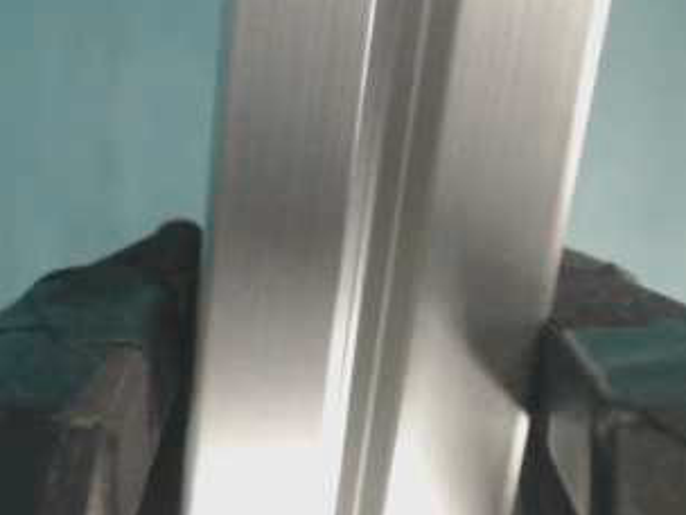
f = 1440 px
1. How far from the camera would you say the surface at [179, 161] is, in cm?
About 36.5 cm
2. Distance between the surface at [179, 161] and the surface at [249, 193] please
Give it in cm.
About 25.2 cm
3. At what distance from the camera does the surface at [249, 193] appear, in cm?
About 11.7 cm
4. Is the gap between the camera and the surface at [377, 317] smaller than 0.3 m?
Yep
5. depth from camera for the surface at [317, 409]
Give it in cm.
About 12.4 cm
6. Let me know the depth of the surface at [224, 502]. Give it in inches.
About 5.0 in
